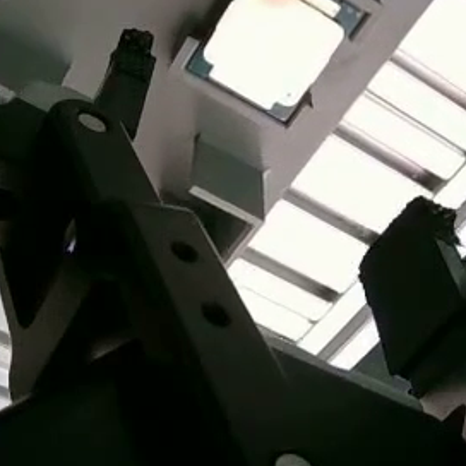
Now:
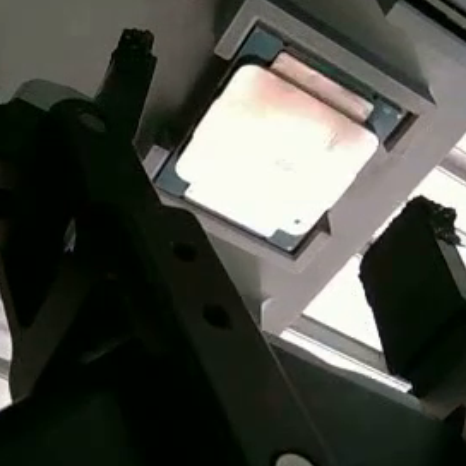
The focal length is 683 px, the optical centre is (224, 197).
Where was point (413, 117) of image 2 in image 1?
[368, 15]
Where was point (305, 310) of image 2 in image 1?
[297, 180]
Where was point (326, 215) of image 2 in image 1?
[309, 90]
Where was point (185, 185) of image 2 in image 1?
[210, 67]
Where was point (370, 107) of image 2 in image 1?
[338, 7]
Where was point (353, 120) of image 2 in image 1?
[326, 17]
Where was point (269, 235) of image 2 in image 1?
[269, 108]
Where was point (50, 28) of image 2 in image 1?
out of view
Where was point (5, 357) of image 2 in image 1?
hidden
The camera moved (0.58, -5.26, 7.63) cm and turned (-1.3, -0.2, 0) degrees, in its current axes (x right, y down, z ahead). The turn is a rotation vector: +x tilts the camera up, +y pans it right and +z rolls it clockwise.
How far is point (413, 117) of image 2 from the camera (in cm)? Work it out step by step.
Match in image 1: (368, 15)
Lens distortion: small
Without the rotation = (368, 15) rotated by (1.3, 0.2, 0) degrees = (371, -2)
Shift in y = -2 - 117 = -119 px
Pixels from centre = -2 - 197 = -199 px
Depth = (focal length * move down - pixels from centre * move ahead) / shift = (683 * (-5.26) - (-199) * 7.63) / (-119) = (-3592.58 - (-1518.37)) / (-119) = -2074.21 / (-119) = 17.4 cm
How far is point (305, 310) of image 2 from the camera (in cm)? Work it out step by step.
Match in image 1: (297, 180)
Lens distortion: small
Without the rotation = (297, 180) rotated by (1.3, 0.2, 0) degrees = (299, 164)
Shift in y = 164 - 310 = -146 px
Pixels from centre = 164 - 197 = -33 px
Depth = (focal length * move down - pixels from centre * move ahead) / shift = (683 * (-5.26) - (-33) * 7.63) / (-146) = (-3592.58 - (-251.79)) / (-146) = -3340.79 / (-146) = 22.9 cm
